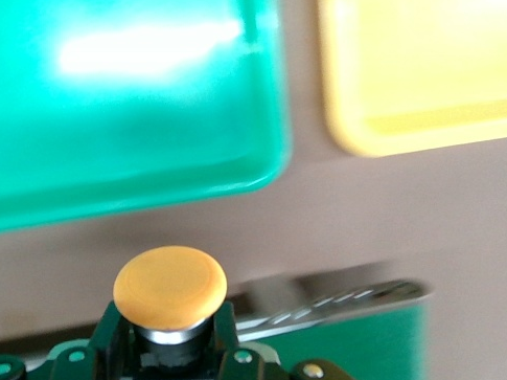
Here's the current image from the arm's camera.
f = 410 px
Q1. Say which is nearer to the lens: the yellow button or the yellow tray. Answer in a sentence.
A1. The yellow button is in front.

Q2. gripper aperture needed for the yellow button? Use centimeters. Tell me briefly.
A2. About 3.9cm across.

